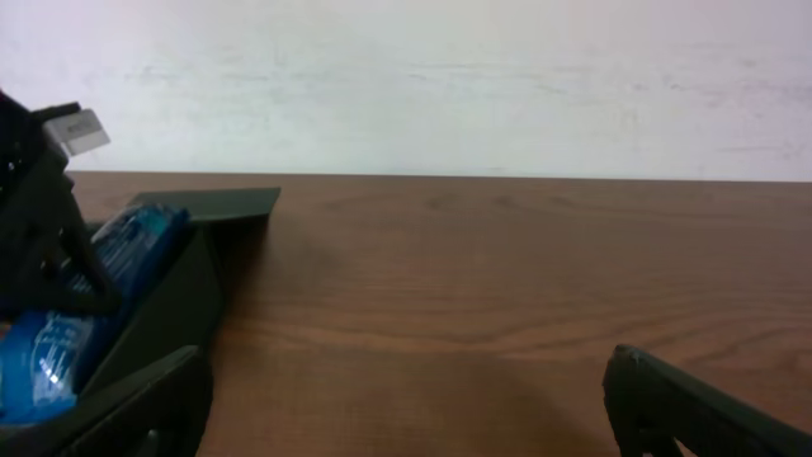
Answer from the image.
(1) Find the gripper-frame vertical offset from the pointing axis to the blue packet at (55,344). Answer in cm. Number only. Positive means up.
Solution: -7
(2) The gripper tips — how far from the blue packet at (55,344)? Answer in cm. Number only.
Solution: 22
